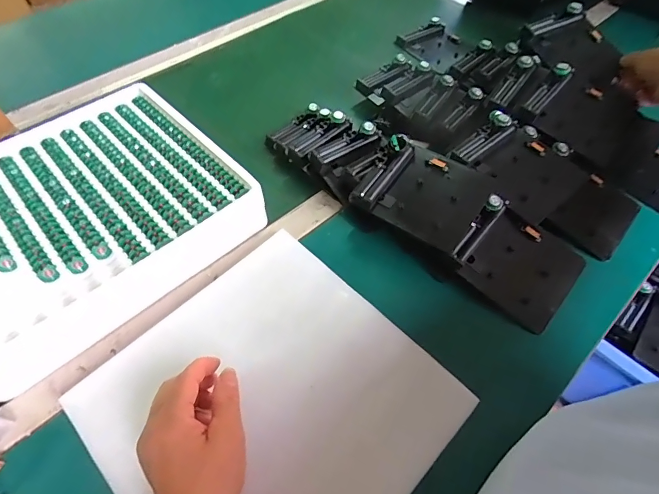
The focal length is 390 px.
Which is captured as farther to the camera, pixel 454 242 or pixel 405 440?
pixel 454 242

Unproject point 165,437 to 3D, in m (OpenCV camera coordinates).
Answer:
(-0.114, 0.132, 0.271)

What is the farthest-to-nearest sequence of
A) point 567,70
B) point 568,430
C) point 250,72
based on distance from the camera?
point 250,72 → point 567,70 → point 568,430

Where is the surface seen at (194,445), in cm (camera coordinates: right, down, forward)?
(-9.5, 13.9, 27.3)

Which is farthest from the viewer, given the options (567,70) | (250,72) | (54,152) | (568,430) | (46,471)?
(250,72)

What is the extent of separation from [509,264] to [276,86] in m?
0.51

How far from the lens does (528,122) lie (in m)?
0.52

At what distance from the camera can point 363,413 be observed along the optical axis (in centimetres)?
35.8

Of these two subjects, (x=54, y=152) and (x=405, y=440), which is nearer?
(x=405, y=440)

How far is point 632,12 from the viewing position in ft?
2.64

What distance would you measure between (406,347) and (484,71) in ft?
1.49

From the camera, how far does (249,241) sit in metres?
0.46

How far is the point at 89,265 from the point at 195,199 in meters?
0.13

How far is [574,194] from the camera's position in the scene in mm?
476

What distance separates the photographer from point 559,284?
42.6 cm

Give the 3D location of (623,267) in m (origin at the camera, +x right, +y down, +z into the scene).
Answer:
(0.339, 0.023, 0.450)

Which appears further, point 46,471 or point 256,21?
point 256,21

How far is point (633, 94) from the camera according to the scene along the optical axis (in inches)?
22.00

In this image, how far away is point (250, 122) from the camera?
72.1cm

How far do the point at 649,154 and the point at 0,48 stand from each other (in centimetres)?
111.0

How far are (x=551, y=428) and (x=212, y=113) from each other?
680 mm

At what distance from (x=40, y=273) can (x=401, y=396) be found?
0.37 m

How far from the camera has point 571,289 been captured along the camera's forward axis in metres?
0.43
